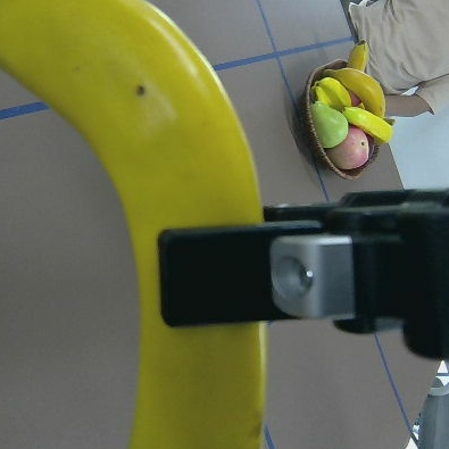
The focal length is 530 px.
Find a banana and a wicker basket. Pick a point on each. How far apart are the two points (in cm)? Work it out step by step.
Banana: pixel (364, 85), depth ≈ 100.6 cm
Wicker basket: pixel (308, 97), depth ≈ 97.0 cm
Offset in the image plane ≈ 12.0 cm
Depth offset = 100.6 - 97.0 = 3.6 cm
Total distance = sqrt(offset in the image plane^2 + depth offset^2) = sqrt(12.0^2 + 3.6^2) = 12.5 cm
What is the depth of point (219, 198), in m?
0.128
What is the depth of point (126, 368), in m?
0.598
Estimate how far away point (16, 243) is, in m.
0.535
